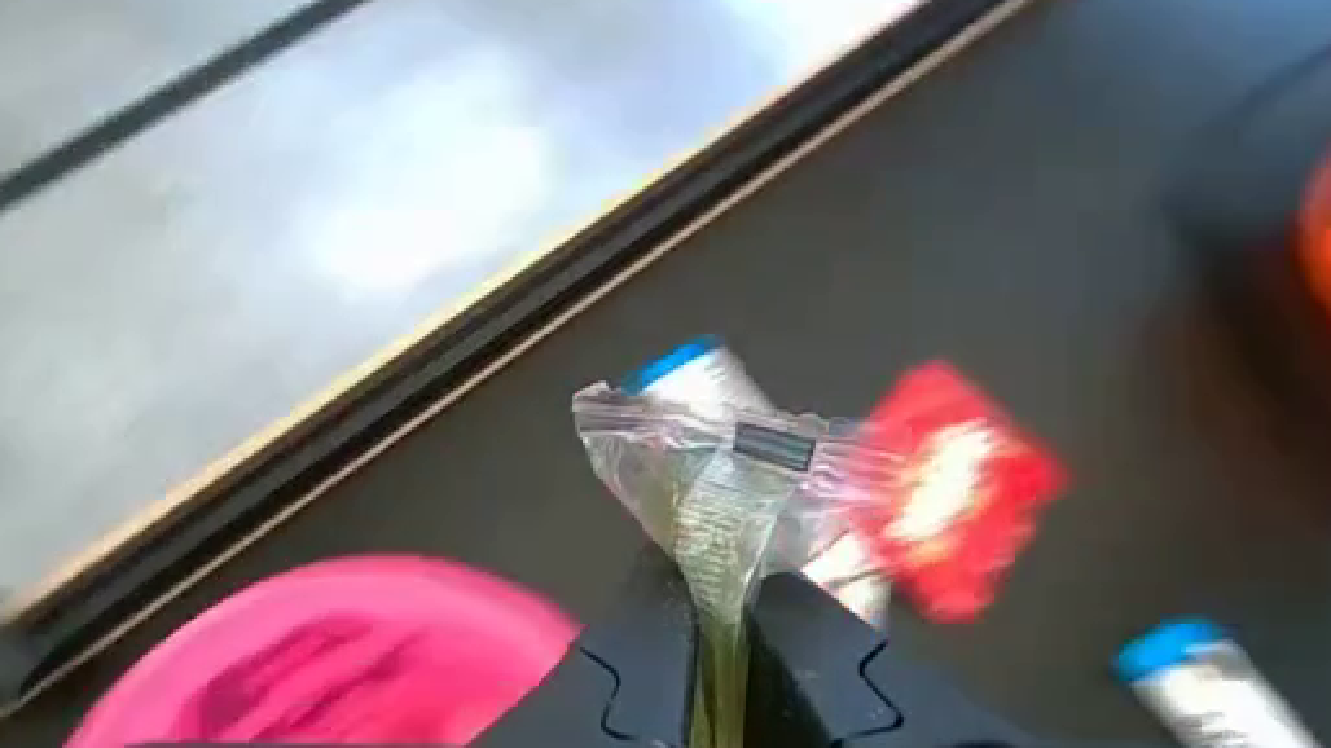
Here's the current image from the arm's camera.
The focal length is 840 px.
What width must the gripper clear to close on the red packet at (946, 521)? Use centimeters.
About 7.4 centimeters.
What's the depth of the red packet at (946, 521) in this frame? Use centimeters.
About 33.2 centimeters.
